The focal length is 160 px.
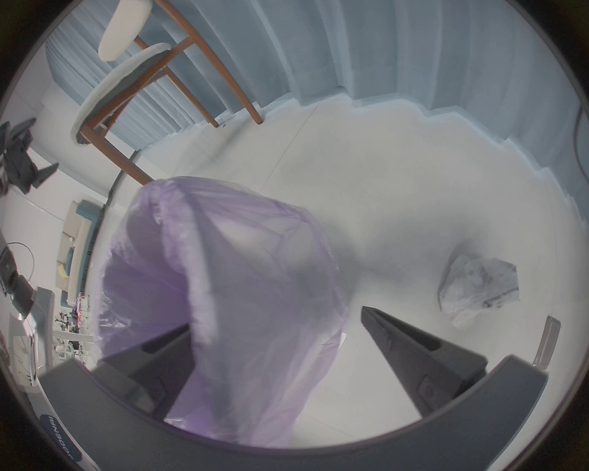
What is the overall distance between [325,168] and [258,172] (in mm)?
185

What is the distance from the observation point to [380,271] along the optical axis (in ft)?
0.77

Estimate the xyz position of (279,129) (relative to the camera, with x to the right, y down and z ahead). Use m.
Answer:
(-0.047, -0.345, 0.455)

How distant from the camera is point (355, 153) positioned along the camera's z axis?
1.055ft

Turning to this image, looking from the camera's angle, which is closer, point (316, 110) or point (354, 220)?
point (354, 220)

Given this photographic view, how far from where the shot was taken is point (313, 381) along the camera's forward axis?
0.20 m

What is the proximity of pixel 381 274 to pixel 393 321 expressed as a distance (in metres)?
0.19

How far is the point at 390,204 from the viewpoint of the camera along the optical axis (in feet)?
0.86

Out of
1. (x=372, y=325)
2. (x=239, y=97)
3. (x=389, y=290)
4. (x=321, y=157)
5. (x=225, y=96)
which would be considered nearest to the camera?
(x=372, y=325)

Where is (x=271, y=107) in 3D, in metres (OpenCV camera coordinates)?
(-0.090, -0.525, 0.540)

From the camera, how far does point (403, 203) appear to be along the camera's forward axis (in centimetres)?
25.2

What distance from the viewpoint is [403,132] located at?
0.29m

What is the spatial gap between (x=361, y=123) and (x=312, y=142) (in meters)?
0.15

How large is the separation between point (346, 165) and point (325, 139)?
10.8 centimetres

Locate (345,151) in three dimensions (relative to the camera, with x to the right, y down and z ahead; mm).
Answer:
(122, -198, 334)

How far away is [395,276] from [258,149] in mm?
488

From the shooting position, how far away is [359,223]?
272 millimetres

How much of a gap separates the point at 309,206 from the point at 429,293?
0.27 meters

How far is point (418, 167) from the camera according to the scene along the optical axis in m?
0.26

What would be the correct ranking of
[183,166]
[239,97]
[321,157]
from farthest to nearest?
[183,166] > [239,97] > [321,157]

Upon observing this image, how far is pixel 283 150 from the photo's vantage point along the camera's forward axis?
1.332 feet

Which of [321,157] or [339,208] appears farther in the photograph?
[321,157]

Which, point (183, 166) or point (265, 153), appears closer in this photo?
point (265, 153)
